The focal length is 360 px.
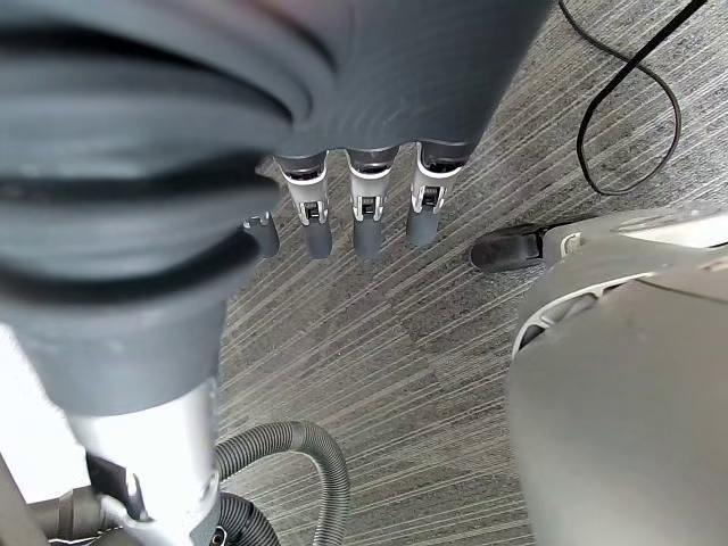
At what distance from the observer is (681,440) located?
0.06 m

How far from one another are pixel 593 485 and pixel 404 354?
583 millimetres

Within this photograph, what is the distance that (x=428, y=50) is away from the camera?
0.06 metres

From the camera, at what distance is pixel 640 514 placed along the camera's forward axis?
0.08m

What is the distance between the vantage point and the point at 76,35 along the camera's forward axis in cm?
3.2

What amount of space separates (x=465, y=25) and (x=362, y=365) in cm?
66.3

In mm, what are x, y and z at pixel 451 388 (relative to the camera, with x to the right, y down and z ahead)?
(185, 170, 635)

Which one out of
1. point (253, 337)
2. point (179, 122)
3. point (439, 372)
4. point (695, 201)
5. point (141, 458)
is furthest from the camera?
point (253, 337)

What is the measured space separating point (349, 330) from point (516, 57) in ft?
2.08

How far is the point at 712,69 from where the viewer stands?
0.44m

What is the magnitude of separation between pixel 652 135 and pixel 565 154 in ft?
0.34

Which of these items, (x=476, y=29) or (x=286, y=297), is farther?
(x=286, y=297)

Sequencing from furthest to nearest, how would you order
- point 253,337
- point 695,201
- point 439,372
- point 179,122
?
point 253,337
point 439,372
point 695,201
point 179,122

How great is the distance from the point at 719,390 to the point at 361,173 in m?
0.13

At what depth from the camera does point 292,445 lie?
1.467 ft

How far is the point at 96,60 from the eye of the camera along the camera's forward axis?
0.03 m

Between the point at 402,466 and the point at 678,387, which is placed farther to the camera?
the point at 402,466

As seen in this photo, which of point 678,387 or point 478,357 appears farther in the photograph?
point 478,357

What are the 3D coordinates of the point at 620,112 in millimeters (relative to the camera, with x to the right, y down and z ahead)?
(368, -242, 480)

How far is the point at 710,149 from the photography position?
45.8 centimetres

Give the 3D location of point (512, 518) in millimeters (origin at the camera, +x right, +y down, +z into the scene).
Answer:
(293, 398, 635)

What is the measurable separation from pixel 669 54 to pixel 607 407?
60.5 centimetres

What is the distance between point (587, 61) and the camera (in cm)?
48.1
